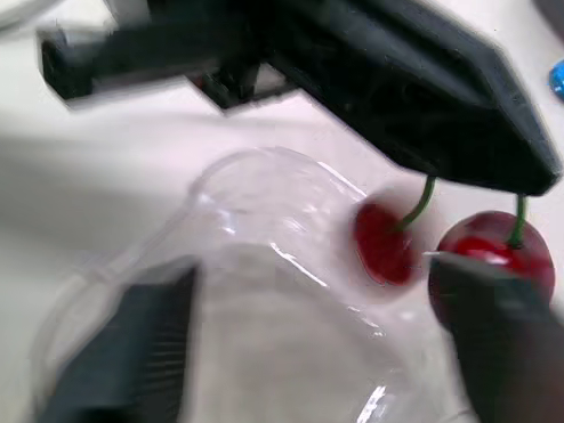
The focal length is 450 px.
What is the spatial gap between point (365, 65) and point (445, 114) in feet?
0.065

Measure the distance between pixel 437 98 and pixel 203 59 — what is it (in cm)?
5.6

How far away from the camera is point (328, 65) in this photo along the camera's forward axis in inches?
4.04

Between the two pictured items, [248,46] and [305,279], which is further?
[305,279]

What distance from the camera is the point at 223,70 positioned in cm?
12.4

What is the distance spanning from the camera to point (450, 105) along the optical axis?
84 millimetres

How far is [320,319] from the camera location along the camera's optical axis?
0.826 feet

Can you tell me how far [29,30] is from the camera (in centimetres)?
31.7

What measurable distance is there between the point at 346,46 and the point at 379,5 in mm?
10

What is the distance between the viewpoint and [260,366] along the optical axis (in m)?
0.234

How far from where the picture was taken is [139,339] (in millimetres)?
64

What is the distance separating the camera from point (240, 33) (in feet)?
0.369

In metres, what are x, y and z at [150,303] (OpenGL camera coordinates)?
(-0.021, -0.015, -0.071)

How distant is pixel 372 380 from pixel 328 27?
0.650 feet

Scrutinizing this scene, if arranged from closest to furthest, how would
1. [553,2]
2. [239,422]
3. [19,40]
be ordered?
1. [239,422]
2. [19,40]
3. [553,2]

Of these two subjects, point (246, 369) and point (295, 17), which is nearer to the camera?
point (295, 17)

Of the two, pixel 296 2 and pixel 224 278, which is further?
pixel 224 278

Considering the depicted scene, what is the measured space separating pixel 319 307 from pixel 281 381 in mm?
47

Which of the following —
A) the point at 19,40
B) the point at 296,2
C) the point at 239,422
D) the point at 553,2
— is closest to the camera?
the point at 296,2

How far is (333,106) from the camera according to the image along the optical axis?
0.108 m

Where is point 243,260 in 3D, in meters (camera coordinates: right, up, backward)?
(-0.023, -0.029, -0.261)

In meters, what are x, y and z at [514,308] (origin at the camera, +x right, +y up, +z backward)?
(0.037, -0.016, -0.071)
